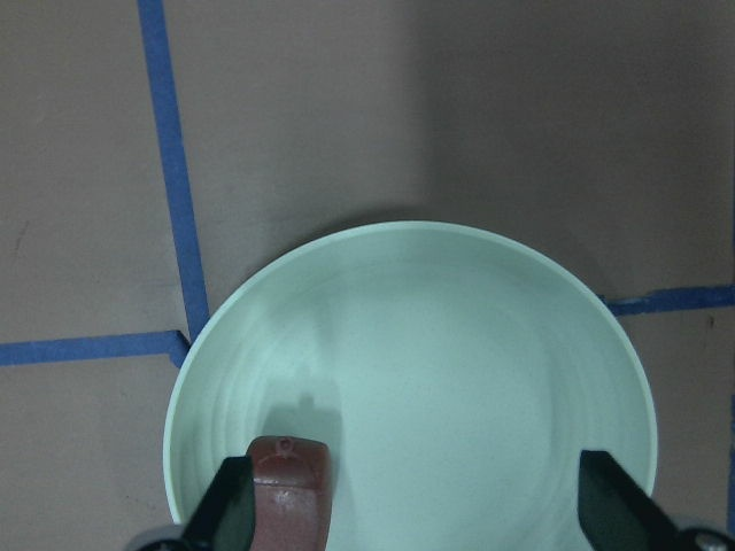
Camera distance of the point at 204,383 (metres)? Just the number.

0.21

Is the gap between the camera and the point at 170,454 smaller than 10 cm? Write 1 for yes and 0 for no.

0

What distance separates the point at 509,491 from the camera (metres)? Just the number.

0.24

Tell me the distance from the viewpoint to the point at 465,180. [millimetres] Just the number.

222

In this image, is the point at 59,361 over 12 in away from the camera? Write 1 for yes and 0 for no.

0

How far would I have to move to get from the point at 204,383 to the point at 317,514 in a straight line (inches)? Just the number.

3

